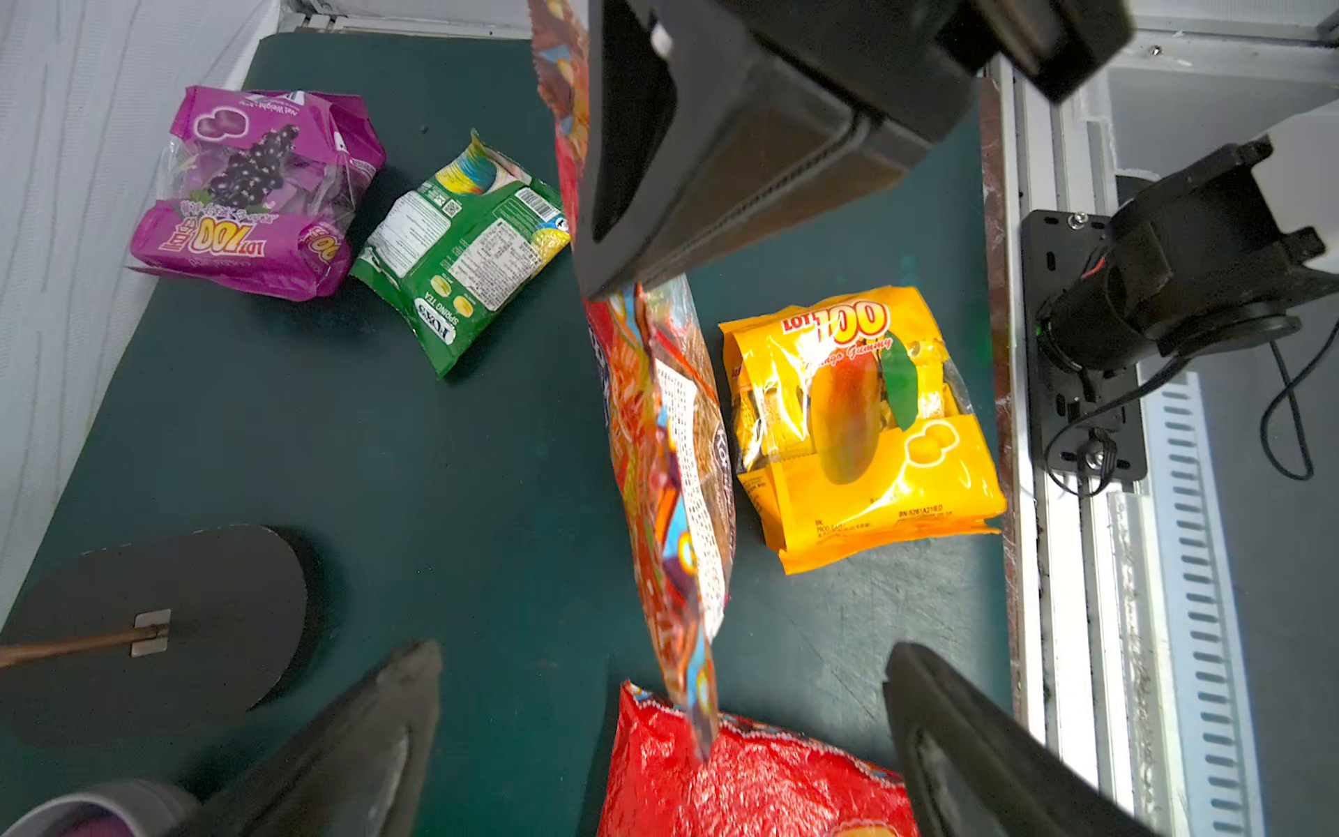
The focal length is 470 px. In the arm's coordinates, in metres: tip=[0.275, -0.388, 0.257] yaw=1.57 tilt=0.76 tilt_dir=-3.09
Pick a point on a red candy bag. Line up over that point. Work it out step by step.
Red candy bag: pixel (778, 786)
Where the gripper would land: (668, 645)
Error right in the image ≈ 0.054 m
Error up in the image ≈ -0.099 m
Image right, in the arm's axes = (cos(yaw), sin(yaw)) = (cos(1.57), sin(1.57)) = (0.001, 1.000)
Image up, in the arm's axes = (-sin(yaw), cos(yaw)) = (-1.000, 0.001)
Move = error right × image right + error up × image up = 0.054 × (0.001, 1.000) + (-0.099) × (-1.000, 0.001) = (0.099, 0.054) m
Target = tip + move = (0.275, -0.388) + (0.099, 0.054) = (0.374, -0.334) m
Distance to move = √(0.099² + 0.054²) = 0.113 m
Lined up to begin with (within 0.02 m)? 0.113 ≥ 0.02, so no
